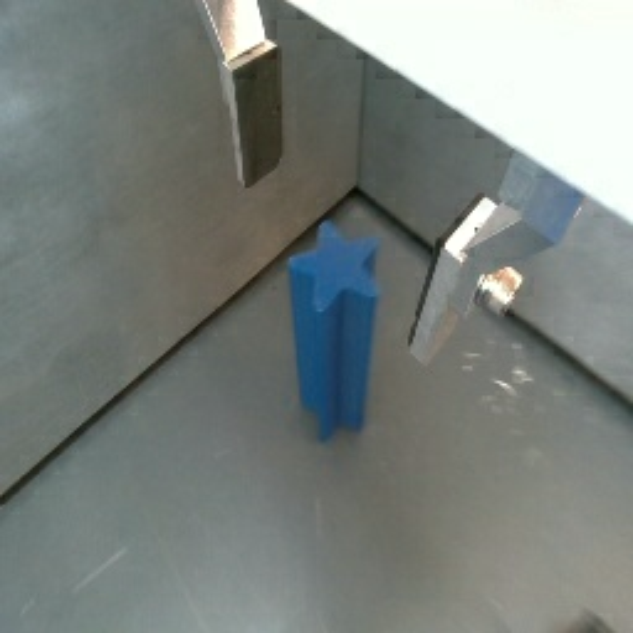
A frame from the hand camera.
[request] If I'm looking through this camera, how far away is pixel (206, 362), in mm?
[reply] Around 279 mm
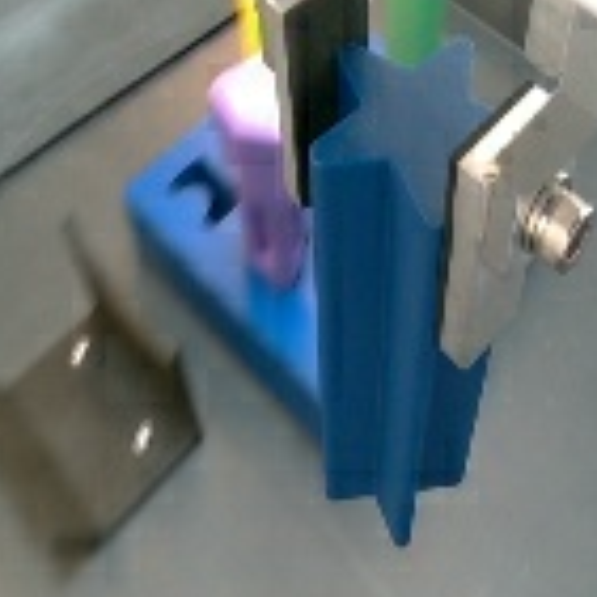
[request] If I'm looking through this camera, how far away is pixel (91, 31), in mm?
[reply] Around 617 mm
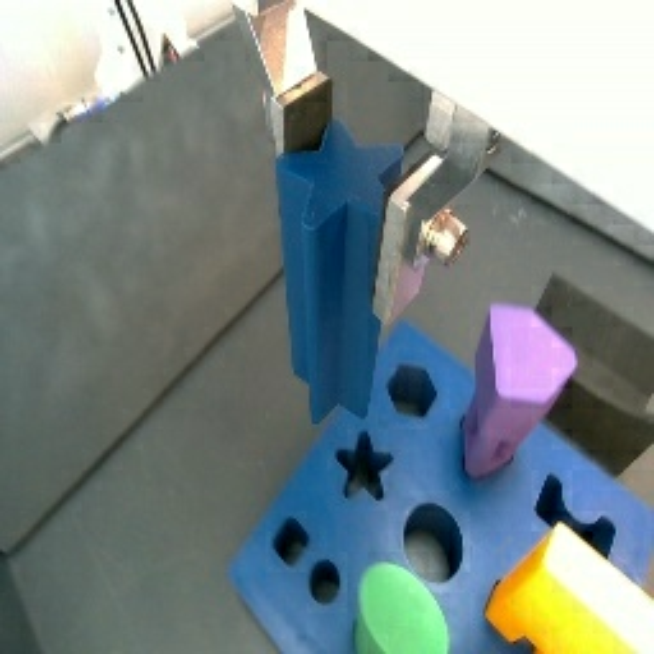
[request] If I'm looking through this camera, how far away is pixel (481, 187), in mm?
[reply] Around 555 mm
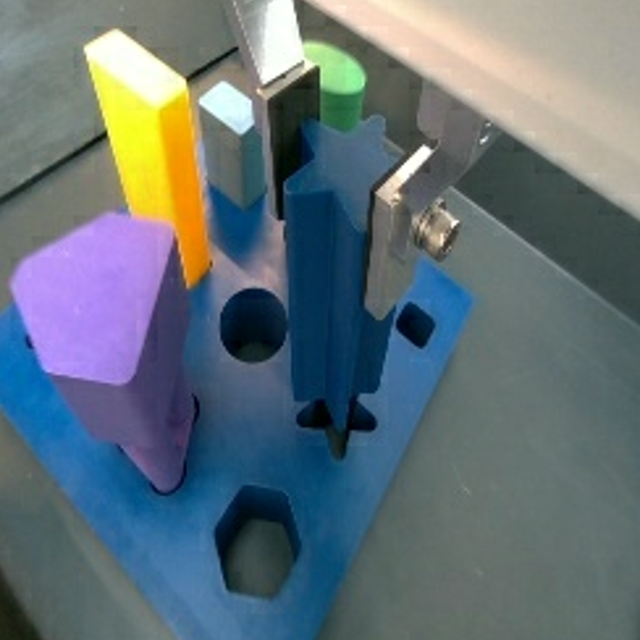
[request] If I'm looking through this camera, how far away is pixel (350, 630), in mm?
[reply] Around 234 mm
